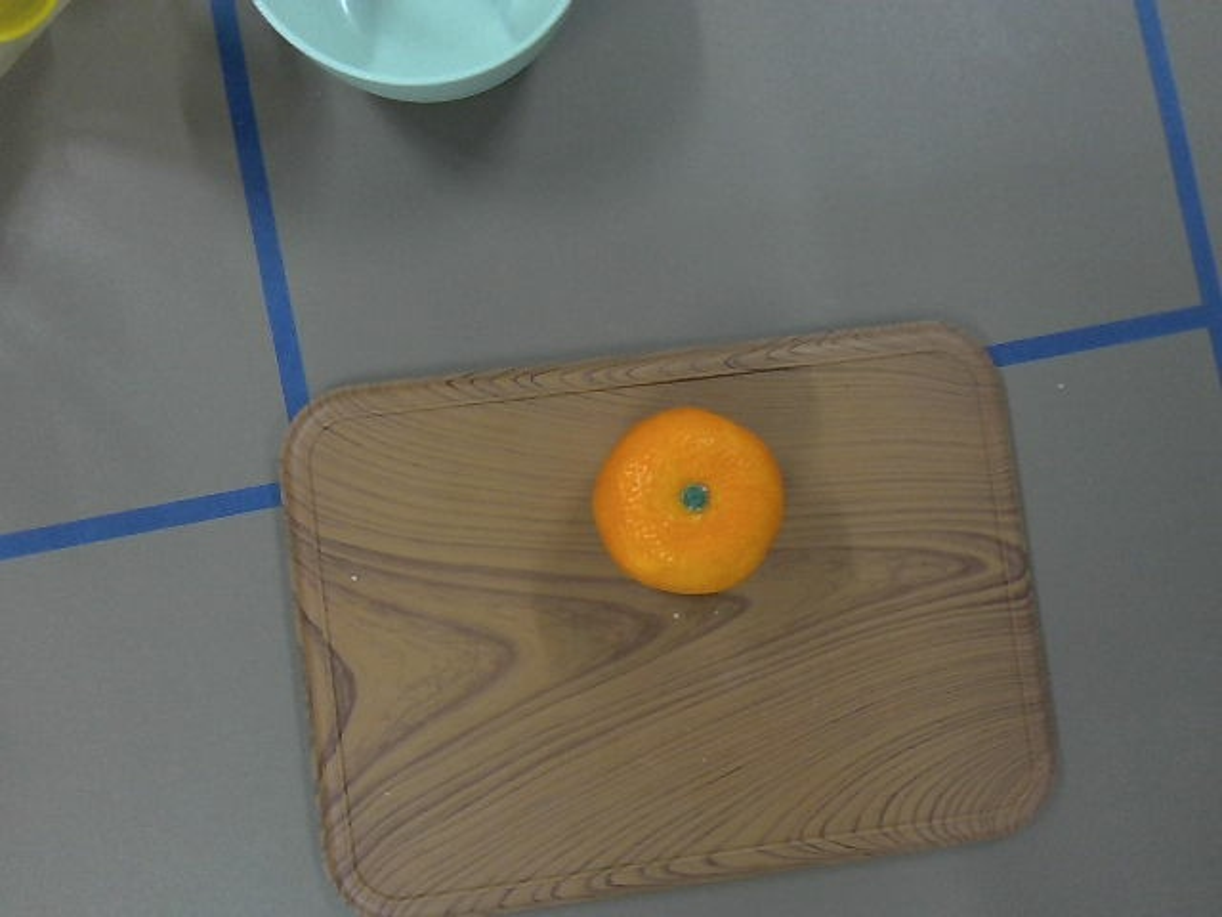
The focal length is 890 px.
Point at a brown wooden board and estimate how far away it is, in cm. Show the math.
Location: (575, 767)
Opposite edges: (303, 665), (1031, 577)
Size in the image = √((1031 − 303)² + (665 − 577)²) = 733 px
Actual size ≈ 30.0 cm
Depth = focal length × actual size ÷ size in the image = 890 × 30.0 ÷ 733 = 36.4 cm
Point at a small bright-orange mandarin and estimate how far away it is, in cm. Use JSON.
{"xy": [688, 497], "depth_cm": 31.1}
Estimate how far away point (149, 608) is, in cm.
35.5
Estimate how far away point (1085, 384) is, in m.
0.388
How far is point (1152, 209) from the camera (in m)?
0.395
